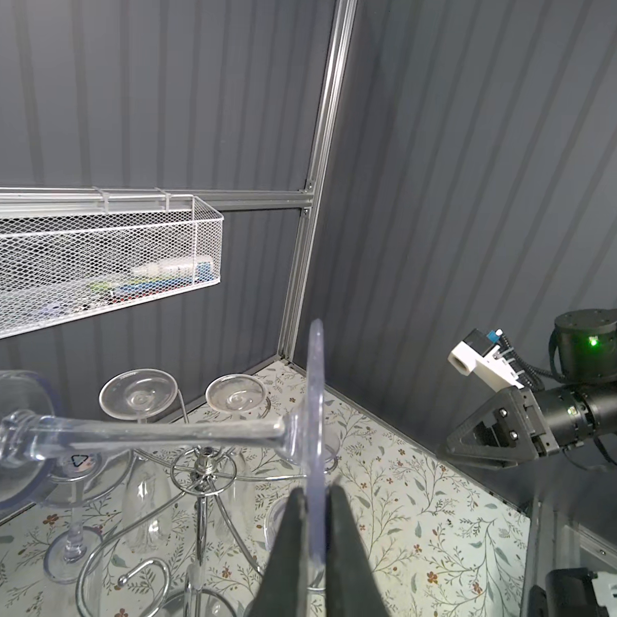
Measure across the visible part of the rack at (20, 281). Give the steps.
Actual size ≈ 16.8 cm
Edges: (19, 332), (22, 188)
Size in pixels = √((22 − 19)² + (332 − 188)²) = 144 px
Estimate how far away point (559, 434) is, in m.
0.363
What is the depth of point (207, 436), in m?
0.118
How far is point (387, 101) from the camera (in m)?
0.762
